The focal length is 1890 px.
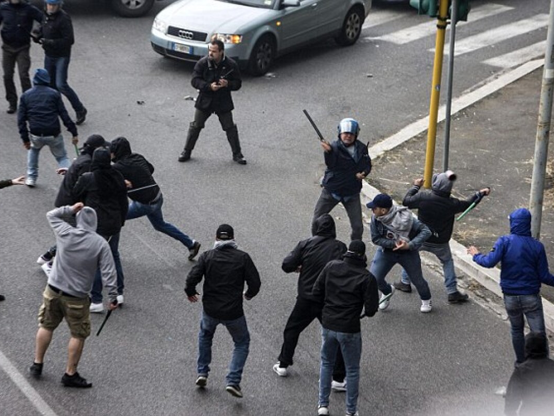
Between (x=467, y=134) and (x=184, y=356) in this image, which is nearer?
(x=184, y=356)

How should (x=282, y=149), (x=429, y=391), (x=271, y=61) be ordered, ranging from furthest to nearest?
1. (x=271, y=61)
2. (x=282, y=149)
3. (x=429, y=391)

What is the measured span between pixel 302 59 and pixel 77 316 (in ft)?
68.1

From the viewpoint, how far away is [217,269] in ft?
52.1

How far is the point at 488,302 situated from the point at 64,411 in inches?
248

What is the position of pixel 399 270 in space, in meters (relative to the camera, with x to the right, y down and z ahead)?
(1.40, 0.71, 21.56)

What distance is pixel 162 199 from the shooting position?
2113 cm

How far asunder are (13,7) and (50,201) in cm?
552

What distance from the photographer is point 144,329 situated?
1827 cm

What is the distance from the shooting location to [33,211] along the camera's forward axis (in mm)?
22887

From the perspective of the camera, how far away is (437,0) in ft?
76.9

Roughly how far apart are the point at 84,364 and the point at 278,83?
1692cm

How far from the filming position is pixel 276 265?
2130 centimetres

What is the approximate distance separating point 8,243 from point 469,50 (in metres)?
18.0

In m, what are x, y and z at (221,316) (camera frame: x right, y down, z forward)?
(-0.47, 0.91, 15.93)

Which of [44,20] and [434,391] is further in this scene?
[44,20]

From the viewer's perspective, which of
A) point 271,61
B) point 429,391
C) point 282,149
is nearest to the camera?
point 429,391

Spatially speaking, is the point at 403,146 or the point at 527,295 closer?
the point at 527,295

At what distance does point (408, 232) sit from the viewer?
18.6 meters

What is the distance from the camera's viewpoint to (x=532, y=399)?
1413 centimetres

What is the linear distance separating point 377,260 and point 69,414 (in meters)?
4.65

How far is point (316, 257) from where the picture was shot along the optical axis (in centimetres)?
1652

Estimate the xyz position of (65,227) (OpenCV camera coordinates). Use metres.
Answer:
(-1.78, 0.16, 15.93)
